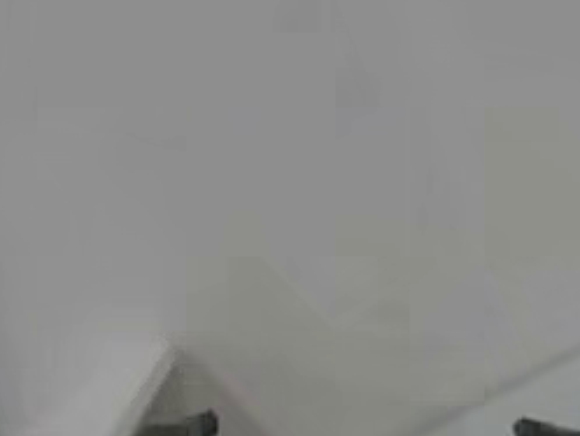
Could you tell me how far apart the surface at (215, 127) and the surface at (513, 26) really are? distance from the surface at (215, 127) to the surface at (513, 26) is roughly 10.8 inches
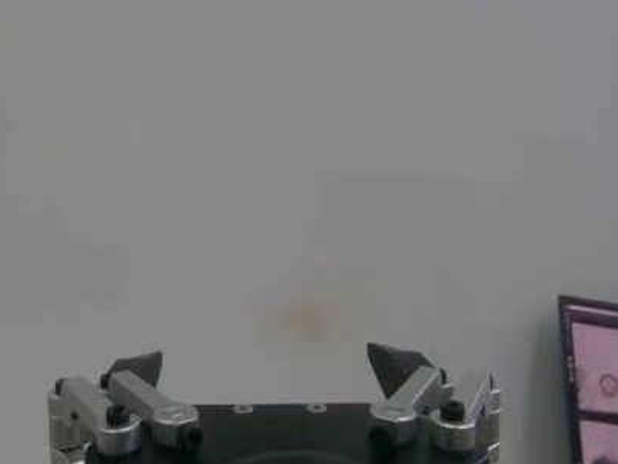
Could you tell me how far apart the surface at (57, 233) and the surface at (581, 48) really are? distance from the surface at (57, 233) to the surface at (581, 48) is roughly 30.5 inches
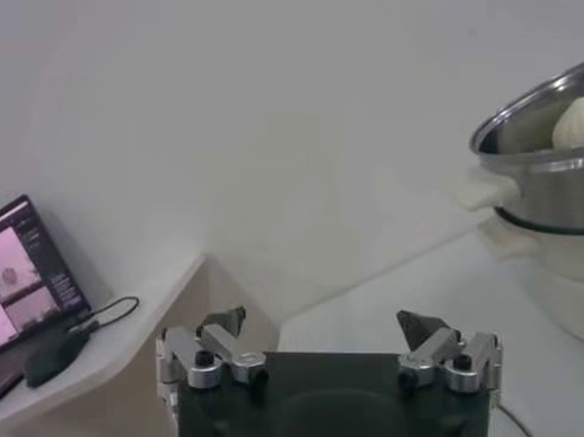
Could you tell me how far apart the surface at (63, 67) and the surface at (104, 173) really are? distance from the surface at (63, 67) to the surface at (104, 173) is roughly 7.6 inches
